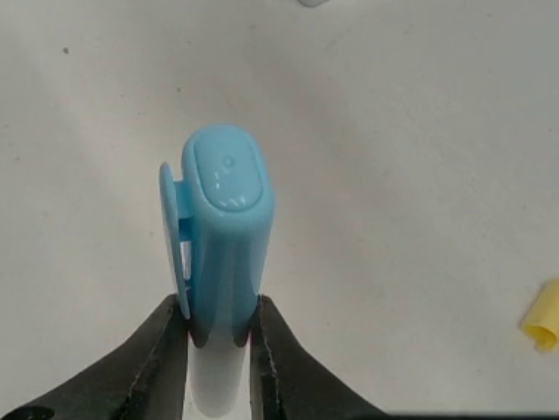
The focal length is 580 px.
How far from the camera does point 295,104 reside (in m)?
0.438

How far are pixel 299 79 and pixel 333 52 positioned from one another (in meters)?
0.036

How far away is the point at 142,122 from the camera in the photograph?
436mm

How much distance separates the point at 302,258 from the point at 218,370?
0.767ft

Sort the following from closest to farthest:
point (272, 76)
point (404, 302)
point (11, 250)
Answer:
point (404, 302)
point (11, 250)
point (272, 76)

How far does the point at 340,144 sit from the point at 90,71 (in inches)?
8.17

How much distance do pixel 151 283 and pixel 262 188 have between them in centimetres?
29.5

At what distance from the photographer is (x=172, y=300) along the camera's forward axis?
5.33 inches

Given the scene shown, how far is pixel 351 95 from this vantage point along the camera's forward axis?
0.439 meters

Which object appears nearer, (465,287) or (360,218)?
(465,287)

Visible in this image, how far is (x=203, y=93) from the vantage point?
0.445 meters

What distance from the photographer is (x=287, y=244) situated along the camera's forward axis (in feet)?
1.267

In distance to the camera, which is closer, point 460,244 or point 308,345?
point 308,345

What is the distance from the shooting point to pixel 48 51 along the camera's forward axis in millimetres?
472

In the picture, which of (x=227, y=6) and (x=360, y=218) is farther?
(x=227, y=6)

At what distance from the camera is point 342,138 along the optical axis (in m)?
0.423

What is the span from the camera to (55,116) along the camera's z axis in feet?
1.448

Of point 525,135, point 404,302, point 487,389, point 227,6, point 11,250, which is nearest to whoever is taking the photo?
point 487,389

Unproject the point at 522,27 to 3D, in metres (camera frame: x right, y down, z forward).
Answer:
(0.186, -0.140, 0.463)

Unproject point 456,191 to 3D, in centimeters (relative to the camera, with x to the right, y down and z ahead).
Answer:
(11.9, -1.2, 40.0)

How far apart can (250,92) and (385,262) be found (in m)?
0.166

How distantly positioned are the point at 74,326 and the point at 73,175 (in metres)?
0.115

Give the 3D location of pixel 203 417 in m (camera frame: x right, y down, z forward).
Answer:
(-0.046, 0.124, 0.337)
